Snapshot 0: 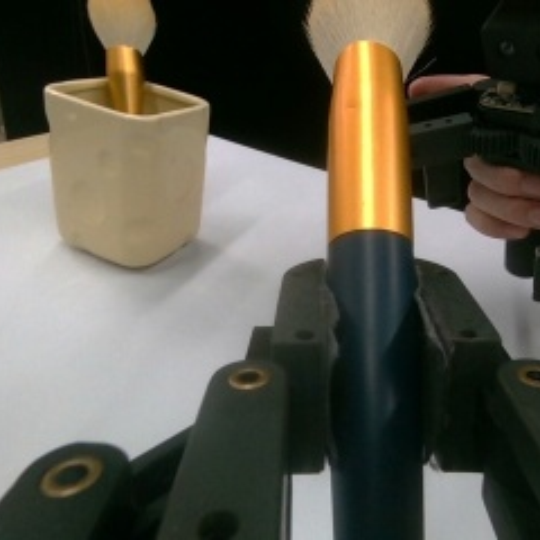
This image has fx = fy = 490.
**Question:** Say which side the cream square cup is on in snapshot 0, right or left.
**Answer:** left

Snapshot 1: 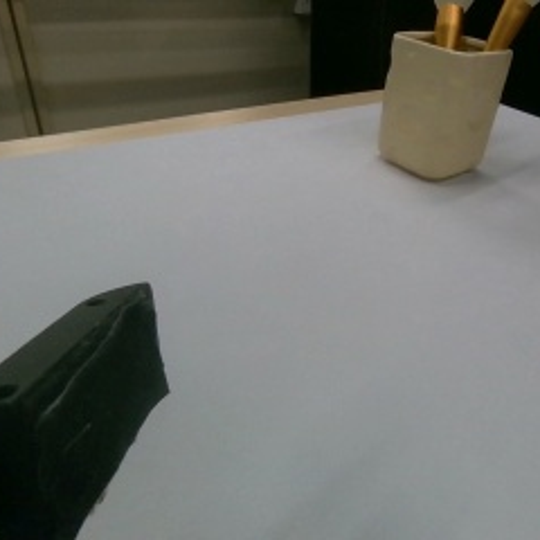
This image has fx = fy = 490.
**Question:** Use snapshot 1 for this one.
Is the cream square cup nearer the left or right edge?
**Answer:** right

